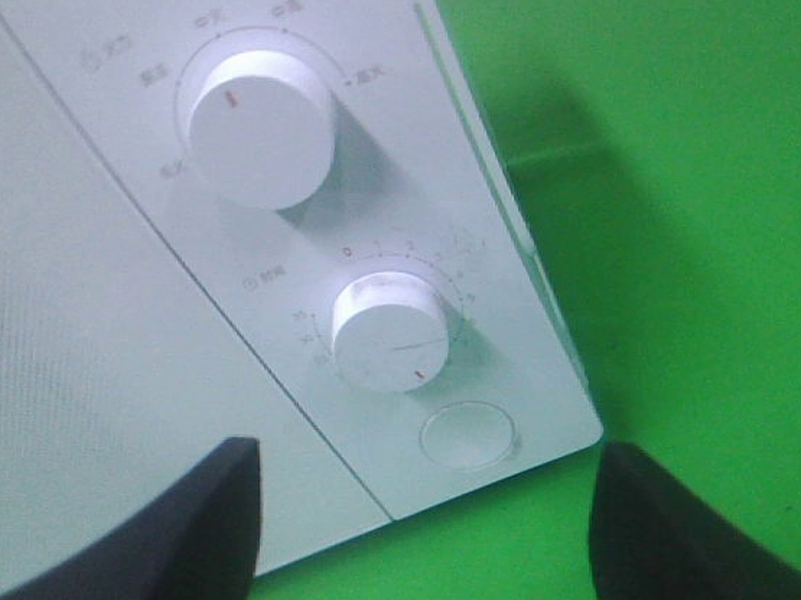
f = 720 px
- Determine how far the end effector tips are from the round button. I need it in centimetres. Round it.
= 14
